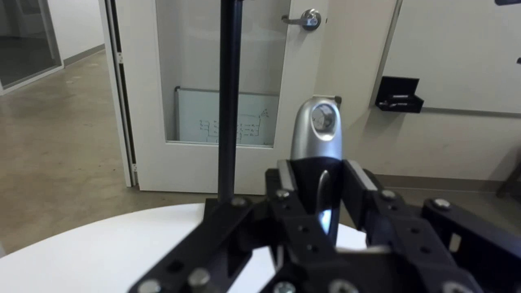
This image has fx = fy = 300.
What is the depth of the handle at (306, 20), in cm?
134.1
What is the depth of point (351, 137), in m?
1.876
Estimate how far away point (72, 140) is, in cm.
237.0
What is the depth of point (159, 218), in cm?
54.6
